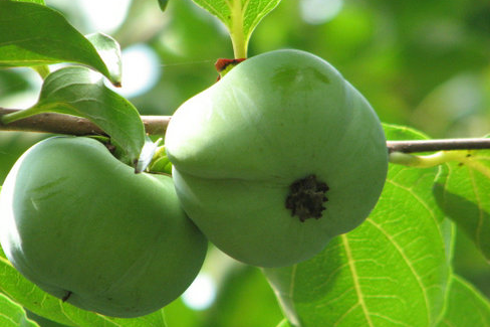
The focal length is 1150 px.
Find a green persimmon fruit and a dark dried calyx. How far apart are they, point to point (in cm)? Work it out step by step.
Green persimmon fruit: pixel (276, 157), depth ≈ 29.0 cm
Dark dried calyx: pixel (307, 197), depth ≈ 29.5 cm
Gap across the image ≈ 1.3 cm
Depth gap = 29.5 − 29.0 = 0.5 cm
Distance = √(gap across the image² + depth gap²) = √(1.3² + 0.5²) = 1.4 cm
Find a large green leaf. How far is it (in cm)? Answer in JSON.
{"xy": [0, 42], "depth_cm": 31.4}
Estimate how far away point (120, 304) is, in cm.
32.0
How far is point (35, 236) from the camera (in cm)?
30.7
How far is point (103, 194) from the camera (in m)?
0.305
